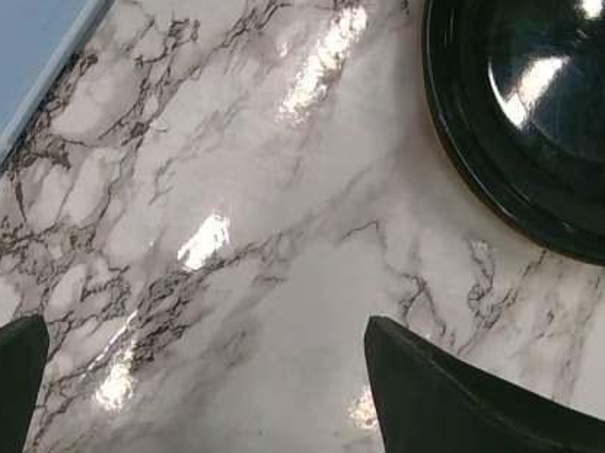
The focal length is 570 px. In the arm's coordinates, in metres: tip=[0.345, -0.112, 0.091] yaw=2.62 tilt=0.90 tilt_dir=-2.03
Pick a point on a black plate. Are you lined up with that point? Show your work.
Black plate: pixel (556, 47)
Where the gripper would land if lowered vertically: (227, 310)
Gap right in the picture ~ 0.120 m
Gap up in the picture ~ 0.096 m
Picture right, in the arm's axes = (cos(yaw), sin(yaw)) = (cos(2.62), sin(2.62)) = (-0.867, 0.498)
Picture up, in the arm's axes = (-sin(yaw), cos(yaw)) = (-0.498, -0.867)
Move = gap right * picture right + gap up * picture up = 0.120 * (-0.867, 0.498) + 0.096 * (-0.498, -0.867) = (-0.152, -0.023) m
Target = tip + move = (0.345, -0.112) + (-0.152, -0.023) = (0.193, -0.135) m
Length of the move = sqrt((-0.152)**2 + (-0.023)**2) = 0.154 m
Lined up (within 0.02 m)? 0.154 >= 0.02, so no
